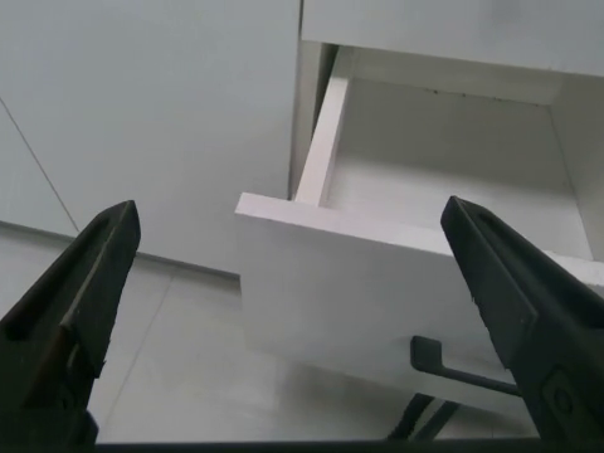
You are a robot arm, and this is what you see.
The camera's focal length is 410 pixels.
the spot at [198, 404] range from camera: 62 cm
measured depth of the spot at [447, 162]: 53 cm
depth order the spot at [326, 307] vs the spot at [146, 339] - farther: the spot at [146, 339]
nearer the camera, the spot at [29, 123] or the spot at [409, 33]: the spot at [409, 33]
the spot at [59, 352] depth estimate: 7 cm
